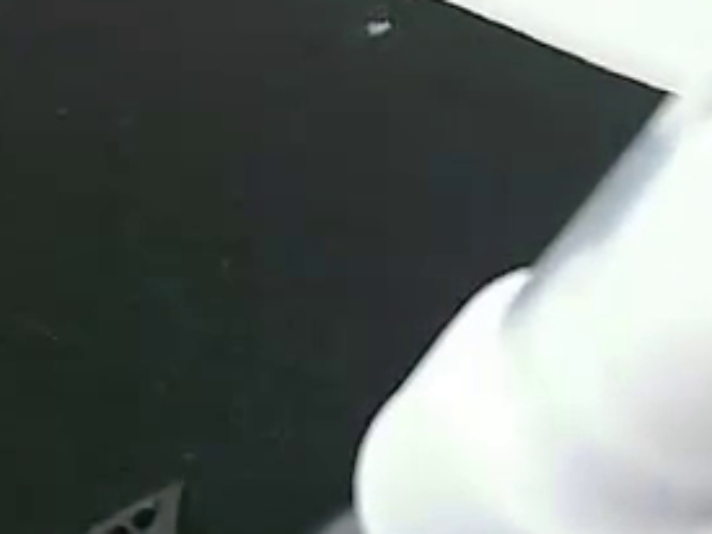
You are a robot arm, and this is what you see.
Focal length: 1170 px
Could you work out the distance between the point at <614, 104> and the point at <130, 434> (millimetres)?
180
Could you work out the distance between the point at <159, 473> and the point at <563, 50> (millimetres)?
222
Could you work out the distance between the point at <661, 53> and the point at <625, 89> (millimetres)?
29
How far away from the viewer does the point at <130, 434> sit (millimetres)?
235
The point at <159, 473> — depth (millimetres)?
227
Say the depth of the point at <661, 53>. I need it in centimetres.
37.1
